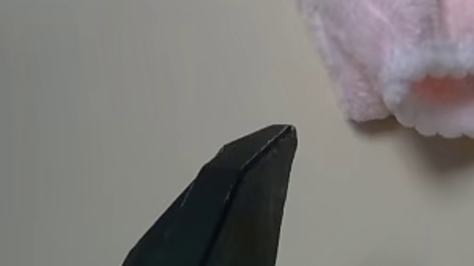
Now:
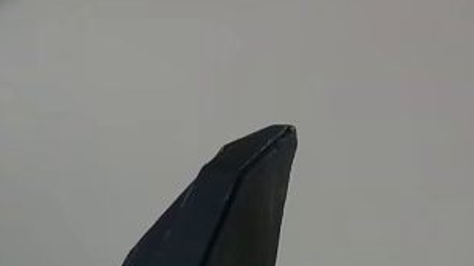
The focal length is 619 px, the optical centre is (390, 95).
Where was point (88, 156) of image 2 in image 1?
out of view
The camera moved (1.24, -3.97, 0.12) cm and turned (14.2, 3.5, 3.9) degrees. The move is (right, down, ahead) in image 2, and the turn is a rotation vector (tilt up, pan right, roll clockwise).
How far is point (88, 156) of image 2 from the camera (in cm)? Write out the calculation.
Same point in image 1: out of view, so can't triangulate
Depth by eye: about 26.5 cm
